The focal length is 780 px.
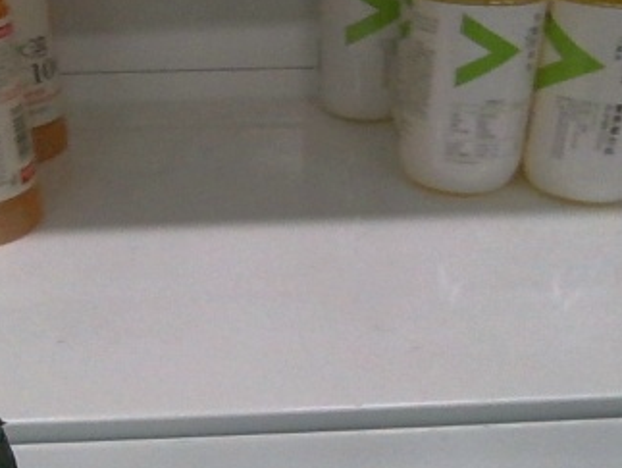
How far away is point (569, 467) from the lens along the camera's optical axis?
273mm

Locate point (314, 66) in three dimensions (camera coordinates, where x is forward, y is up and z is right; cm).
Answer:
(56.6, 11.9, 0.2)

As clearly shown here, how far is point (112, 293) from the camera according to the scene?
33.3 centimetres

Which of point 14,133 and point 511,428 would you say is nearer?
point 511,428

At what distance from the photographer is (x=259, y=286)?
0.341 meters

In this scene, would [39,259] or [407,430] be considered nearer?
[407,430]

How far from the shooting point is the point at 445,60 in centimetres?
38.7

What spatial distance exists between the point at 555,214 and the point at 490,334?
0.118m

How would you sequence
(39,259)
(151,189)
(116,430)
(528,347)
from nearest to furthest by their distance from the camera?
(116,430) < (528,347) < (39,259) < (151,189)

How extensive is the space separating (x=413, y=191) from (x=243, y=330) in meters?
0.157

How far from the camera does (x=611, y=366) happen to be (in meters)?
0.295

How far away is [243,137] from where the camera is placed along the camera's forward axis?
0.505 m

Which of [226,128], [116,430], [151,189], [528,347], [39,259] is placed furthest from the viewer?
[226,128]

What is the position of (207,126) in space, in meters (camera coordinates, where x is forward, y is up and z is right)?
(0.522, 0.072, -0.070)

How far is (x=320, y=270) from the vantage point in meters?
0.353

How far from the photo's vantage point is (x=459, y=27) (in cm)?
37.9

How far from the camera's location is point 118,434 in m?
0.262

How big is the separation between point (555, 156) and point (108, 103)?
12.12 inches

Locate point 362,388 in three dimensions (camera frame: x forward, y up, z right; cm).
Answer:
(27.8, -5.6, 1.8)

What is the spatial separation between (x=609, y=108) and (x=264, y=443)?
9.44 inches

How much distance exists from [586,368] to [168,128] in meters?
0.321

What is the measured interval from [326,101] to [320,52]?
1.24 inches
